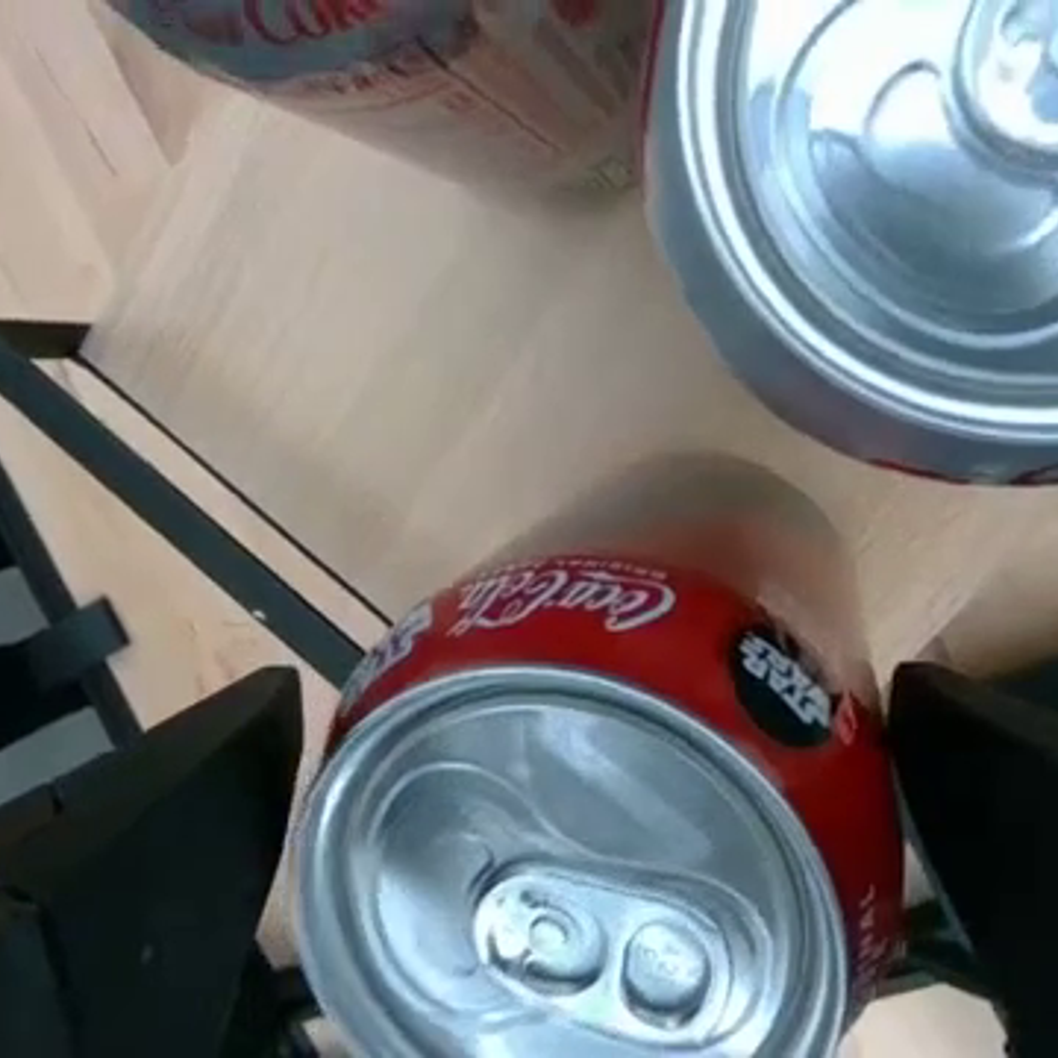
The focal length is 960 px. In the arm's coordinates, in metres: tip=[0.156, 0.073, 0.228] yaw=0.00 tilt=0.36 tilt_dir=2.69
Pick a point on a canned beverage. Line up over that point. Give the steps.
Canned beverage: pixel (598, 841)
Where the gripper would land: (606, 697)
Offset right in the image ~ 0.005 m
Offset up in the image ~ -0.003 m
Image right, in the arm's axes = (cos(yaw), sin(yaw)) = (cos(0.00), sin(0.00)) = (1.000, 0.000)
Image up, in the arm's axes = (-sin(yaw), cos(yaw)) = (0.000, 1.000)
Move = offset right * image right + offset up * image up = 0.005 * (1.000, 0.000) + (-0.003) * (0.000, 1.000) = (0.005, -0.003) m
New position = tip + move = (0.156, 0.073) + (0.005, -0.003) = (0.161, 0.070) m
Distance to move = sqrt(0.005**2 + (-0.003)**2) = 0.006 m
Lined up before the move (within 0.02 m)? 0.006 < 0.02, so yes
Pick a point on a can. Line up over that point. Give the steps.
Can: pixel (495, 86)
Where the gripper would land: (606, 697)
Offset right in the image ~ -0.018 m
Offset up in the image ~ 0.069 m
Image right, in the arm's axes = (cos(yaw), sin(yaw)) = (cos(0.00), sin(0.00)) = (1.000, 0.000)
Image up, in the arm's axes = (-sin(yaw), cos(yaw)) = (0.000, 1.000)
Move = offset right * image right + offset up * image up = -0.018 * (1.000, 0.000) + 0.069 * (0.000, 1.000) = (-0.018, 0.069) m
New position = tip + move = (0.156, 0.073) + (-0.018, 0.069) = (0.138, 0.142) m
Distance to move = sqrt((-0.018)**2 + 0.069**2) = 0.071 m
Lined up before the move (within 0.02 m)? 0.071 >= 0.02, so no
